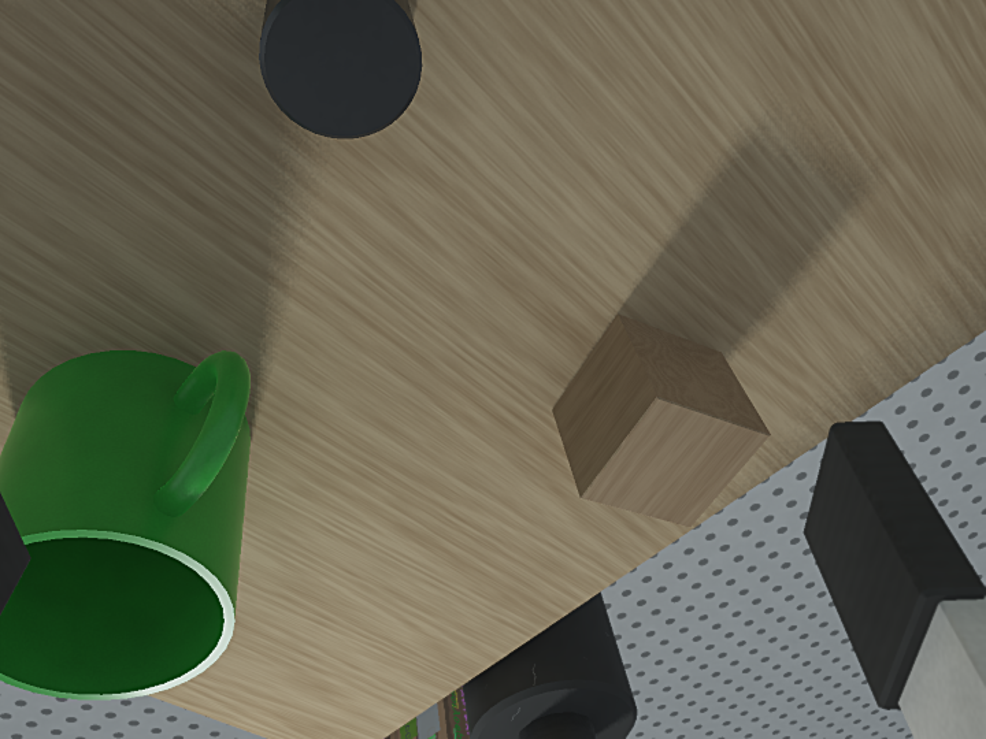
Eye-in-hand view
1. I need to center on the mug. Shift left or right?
left
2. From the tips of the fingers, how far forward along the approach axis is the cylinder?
about 13.6 cm
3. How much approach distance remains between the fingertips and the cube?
about 14.3 cm
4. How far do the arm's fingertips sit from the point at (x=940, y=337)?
about 31.1 cm
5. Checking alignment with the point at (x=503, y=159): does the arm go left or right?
right
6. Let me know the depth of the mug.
about 25.2 cm
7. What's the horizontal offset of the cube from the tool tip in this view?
right by 6.8 cm
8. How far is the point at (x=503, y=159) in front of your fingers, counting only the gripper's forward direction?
about 18.3 cm
